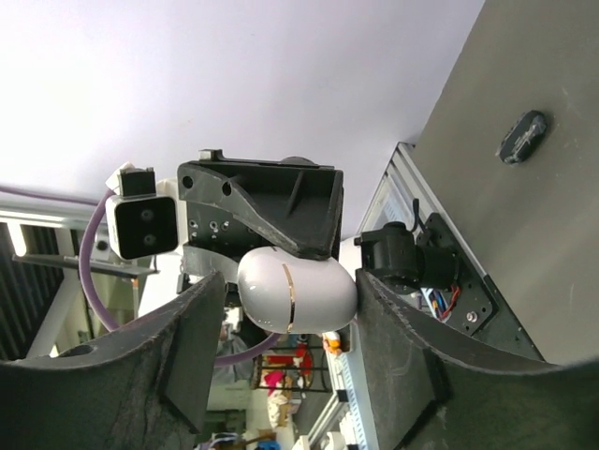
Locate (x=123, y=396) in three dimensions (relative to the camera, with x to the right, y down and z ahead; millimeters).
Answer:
(-29, 28, 60)

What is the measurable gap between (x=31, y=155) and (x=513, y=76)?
0.80 metres

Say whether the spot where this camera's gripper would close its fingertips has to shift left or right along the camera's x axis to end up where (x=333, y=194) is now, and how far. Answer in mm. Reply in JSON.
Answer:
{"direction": "right", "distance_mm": 22}

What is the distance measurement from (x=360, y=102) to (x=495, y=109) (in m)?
0.25

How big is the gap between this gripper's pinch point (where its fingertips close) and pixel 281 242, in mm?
17

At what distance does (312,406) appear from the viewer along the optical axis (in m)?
3.15

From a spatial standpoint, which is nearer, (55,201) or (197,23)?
(197,23)

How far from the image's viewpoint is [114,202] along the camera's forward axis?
0.24 meters

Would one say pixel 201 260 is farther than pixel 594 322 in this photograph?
No

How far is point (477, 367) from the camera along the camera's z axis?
0.180 feet

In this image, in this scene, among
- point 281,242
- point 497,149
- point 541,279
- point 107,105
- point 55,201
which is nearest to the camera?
point 281,242

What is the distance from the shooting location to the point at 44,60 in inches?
22.33

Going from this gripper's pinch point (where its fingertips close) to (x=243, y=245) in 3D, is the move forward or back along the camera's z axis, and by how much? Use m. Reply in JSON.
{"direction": "forward", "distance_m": 0.088}

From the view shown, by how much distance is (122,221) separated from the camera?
0.777 feet

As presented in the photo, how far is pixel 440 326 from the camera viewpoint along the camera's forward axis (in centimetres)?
9.0

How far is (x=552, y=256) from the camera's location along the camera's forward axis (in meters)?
0.39

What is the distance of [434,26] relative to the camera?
0.60 m

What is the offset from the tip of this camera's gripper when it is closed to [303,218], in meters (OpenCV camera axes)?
(0.006, -0.025, 0.028)

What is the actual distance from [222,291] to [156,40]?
1.866ft

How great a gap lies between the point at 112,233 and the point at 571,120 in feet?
1.50

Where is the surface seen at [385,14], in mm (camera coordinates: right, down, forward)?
(138, -343, 585)

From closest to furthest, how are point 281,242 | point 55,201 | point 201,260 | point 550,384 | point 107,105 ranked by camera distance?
point 550,384, point 281,242, point 201,260, point 107,105, point 55,201

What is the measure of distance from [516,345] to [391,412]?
1.355 feet

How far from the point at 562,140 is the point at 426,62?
0.32m

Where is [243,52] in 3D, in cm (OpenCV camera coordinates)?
(-9.1, -28.7, 59.9)

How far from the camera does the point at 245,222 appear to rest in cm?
19.0

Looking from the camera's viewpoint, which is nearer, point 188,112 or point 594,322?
point 594,322
